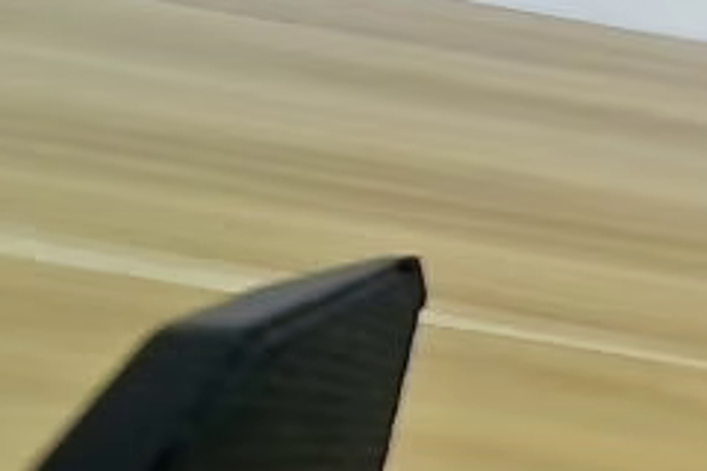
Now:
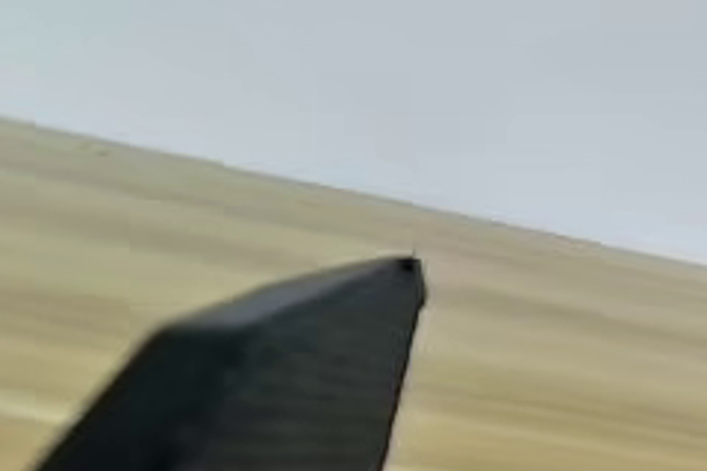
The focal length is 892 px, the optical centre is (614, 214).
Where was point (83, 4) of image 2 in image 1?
out of view
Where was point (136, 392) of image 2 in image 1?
on the gripper
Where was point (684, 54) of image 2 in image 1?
out of view
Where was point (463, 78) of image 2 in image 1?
out of view
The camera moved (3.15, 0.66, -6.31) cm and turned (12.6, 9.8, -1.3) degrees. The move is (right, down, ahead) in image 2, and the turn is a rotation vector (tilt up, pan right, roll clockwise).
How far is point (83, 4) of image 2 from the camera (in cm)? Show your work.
Same point in image 1: out of view, so can't triangulate
Estimated depth ≈ 53.3 cm
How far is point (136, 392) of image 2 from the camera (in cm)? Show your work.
Same point in image 1: it moves with the camera, so can't triangulate
Estimated depth ≈ 6.3 cm
